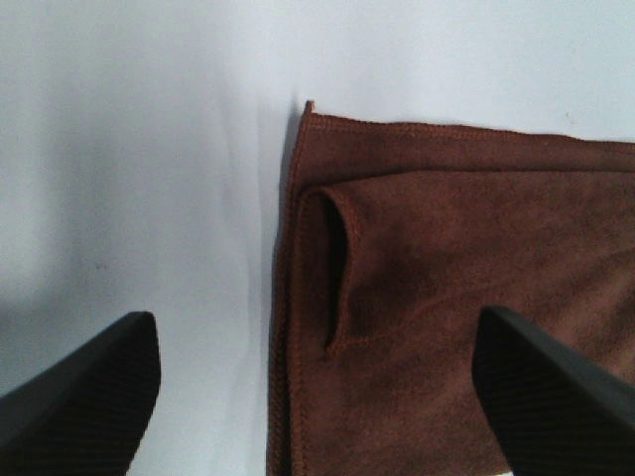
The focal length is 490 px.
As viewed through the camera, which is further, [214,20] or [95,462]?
[214,20]

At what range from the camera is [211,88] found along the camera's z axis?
0.546ft

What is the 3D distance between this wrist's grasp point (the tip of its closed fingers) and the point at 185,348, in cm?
5.8

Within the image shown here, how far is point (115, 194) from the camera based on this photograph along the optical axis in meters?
0.15

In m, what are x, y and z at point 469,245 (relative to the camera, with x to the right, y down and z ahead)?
(0.065, 0.012, 0.208)

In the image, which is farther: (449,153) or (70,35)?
(449,153)

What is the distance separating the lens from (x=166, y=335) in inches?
6.17

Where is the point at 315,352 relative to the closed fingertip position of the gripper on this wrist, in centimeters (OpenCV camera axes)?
(0.0, 1.7, 5.6)

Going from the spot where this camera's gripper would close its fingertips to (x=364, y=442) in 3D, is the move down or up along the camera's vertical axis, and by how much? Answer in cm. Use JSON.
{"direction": "down", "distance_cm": 5.3}

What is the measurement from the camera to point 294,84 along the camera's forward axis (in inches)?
7.05

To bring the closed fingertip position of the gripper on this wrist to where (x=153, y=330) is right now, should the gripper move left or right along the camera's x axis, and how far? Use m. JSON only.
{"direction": "left", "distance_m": 0.038}

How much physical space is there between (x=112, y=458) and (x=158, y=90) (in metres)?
0.11

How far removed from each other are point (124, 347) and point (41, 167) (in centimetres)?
7.3

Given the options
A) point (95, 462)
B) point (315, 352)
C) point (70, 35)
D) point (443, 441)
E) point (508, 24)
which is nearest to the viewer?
point (95, 462)

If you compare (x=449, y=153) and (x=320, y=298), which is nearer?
(x=320, y=298)

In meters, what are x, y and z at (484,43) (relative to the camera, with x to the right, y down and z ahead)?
(0.075, -0.077, 0.219)

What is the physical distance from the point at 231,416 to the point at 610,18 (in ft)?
0.87

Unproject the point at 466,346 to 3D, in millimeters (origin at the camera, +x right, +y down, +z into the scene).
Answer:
(63, 54, 206)

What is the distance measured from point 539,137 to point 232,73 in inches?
5.76

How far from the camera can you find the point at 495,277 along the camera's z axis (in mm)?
214

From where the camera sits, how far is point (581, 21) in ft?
0.81

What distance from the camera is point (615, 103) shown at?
255 mm

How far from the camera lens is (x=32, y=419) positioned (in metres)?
0.07

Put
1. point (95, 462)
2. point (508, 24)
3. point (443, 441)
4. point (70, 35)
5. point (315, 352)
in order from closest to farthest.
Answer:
1. point (95, 462)
2. point (70, 35)
3. point (315, 352)
4. point (443, 441)
5. point (508, 24)

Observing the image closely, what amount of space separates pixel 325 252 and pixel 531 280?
0.343 ft

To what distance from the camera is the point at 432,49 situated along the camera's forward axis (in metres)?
0.21

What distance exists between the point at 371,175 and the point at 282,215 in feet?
0.13
